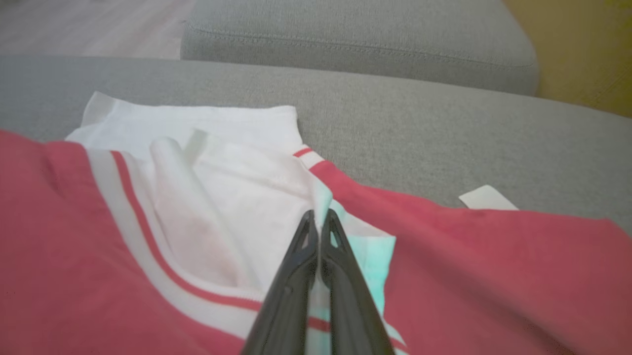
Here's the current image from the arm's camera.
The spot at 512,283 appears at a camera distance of 10 cm.
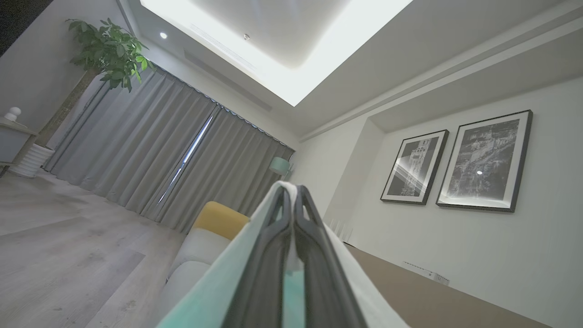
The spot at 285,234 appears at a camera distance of 8 cm.
